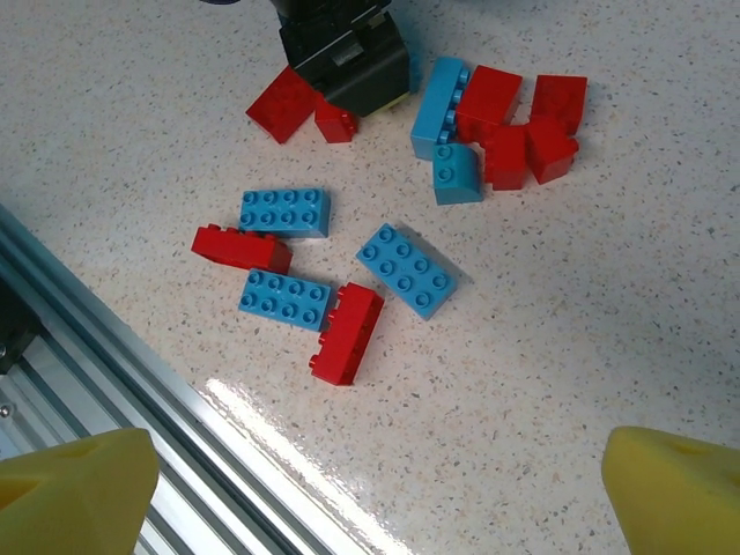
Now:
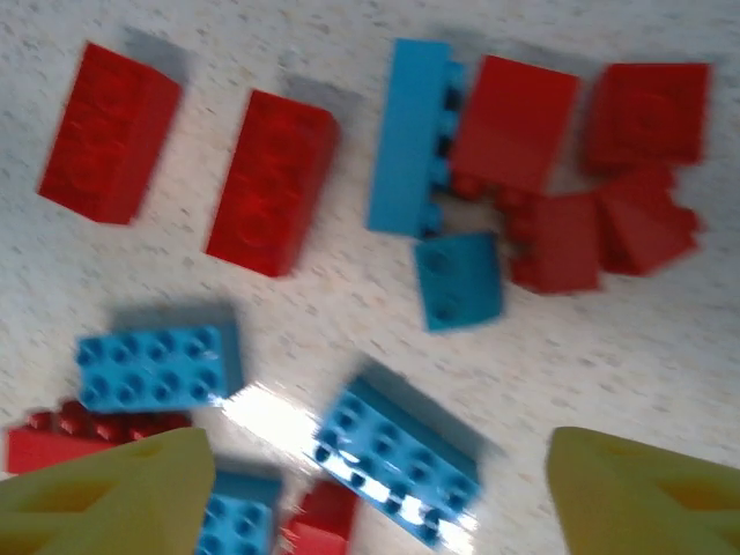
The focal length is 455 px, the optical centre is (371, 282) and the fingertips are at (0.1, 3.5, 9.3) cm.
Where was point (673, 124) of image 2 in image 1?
[568, 103]
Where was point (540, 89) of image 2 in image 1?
[502, 80]
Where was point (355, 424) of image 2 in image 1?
[386, 242]
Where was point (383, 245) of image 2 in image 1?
[418, 164]
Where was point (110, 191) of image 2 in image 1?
[279, 122]
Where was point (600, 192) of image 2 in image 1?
[527, 127]
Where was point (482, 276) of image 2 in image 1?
[467, 164]
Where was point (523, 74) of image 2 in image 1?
[494, 74]
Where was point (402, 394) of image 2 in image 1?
[418, 241]
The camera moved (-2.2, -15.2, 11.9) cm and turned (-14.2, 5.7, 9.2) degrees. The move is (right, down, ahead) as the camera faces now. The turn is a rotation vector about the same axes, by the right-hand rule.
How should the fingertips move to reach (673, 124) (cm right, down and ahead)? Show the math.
Same point in image 1: (568, 103)
Lens distortion: small
Corrected for the turn = (568, 103) rotated by (14.2, -5.7, -9.2) degrees = (498, -65)
Parallax in y = -65 - 124 = -189 px
Pixels from centre = -65 - 282 = -347 px
Depth = (focal length * move down - pixels from centre * move ahead) / parallax = (455 * (-15.2) - (-347) * 11.9) / (-189) = (-6916 - (-4129.3)) / (-189) = -2786.7 / (-189) = 14.7 cm
Right of the camera ~ 9.9 cm
Down from the camera ~ -5.2 cm
Offset = (right, down, depth) - fingertips = (9.9, -5.2, 14.7) - (0.1, 3.5, 9.3) = (9.8, -8.7, 5.4) cm
Between the fingers? no
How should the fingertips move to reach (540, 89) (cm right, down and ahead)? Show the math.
Same point in image 1: (502, 80)
Lens distortion: small
Corrected for the turn = (502, 80) rotated by (14.2, -5.7, -9.2) degrees = (423, -87)
Parallax in y = -87 - 89 = -176 px
Pixels from centre = -87 - 282 = -369 px
Depth = (focal length * move down - pixels from centre * move ahead) / parallax = (455 * (-15.2) - (-369) * 11.9) / (-176) = (-6916 - (-4391.1)) / (-176) = -2524.9 / (-176) = 14.3 cm
Right of the camera = (x - centre x) * depth / focal length = (540 - 371) * 14.3 / 455 = 5.3 cm
Down from the camera = (y - centre y) * depth / focal length = (89 - 282) * 14.3 / 455 = -6.1 cm
Offset = (right, down, depth) - fingertips = (5.3, -6.1, 14.3) - (0.1, 3.5, 9.3) = (5.2, -9.6, 5.0) cm
Between the fingers? no
